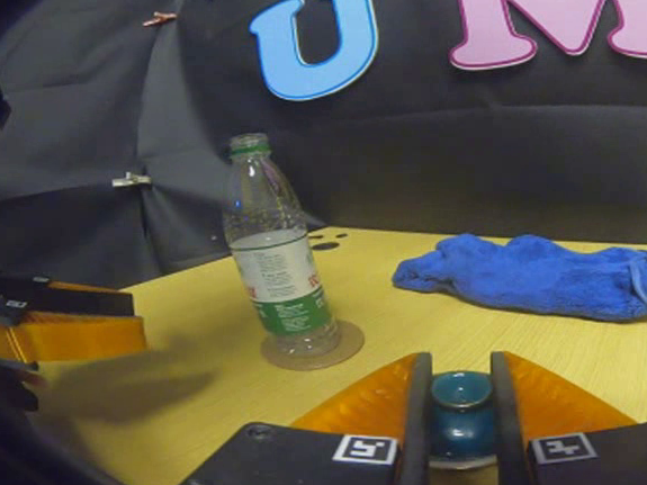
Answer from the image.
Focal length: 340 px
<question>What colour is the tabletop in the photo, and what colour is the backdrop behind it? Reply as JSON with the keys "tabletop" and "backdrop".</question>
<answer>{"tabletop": "yellow", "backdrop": "black"}</answer>
<question>Say whether pixel (436, 398) sits closer to the lens than the crumpled blue cloth at (553, 275) does. Reply YES or NO.</question>
<answer>YES.</answer>
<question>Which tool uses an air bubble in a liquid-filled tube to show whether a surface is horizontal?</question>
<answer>A spirit level</answer>
<question>Need depth of pixel (430, 394) from the camera. (Unit: cm) Roughly is fine. Leave out the unit.</question>
<answer>11</answer>
<question>Pixel (592, 141): how much farther than the spot at (460, 415)? (Unit: cm) Roughly is fine. Leave out the unit.</question>
<answer>22</answer>
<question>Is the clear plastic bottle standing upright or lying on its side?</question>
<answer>The bottle is standing upright.</answer>
<question>Could you work out the distance between the bottle at (277, 263) and the crumpled blue cloth at (553, 275)? (Unit: cm) Roughly is fine. Leave out the unit.</question>
<answer>27</answer>
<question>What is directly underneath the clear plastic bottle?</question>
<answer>A round, flat brown disc</answer>
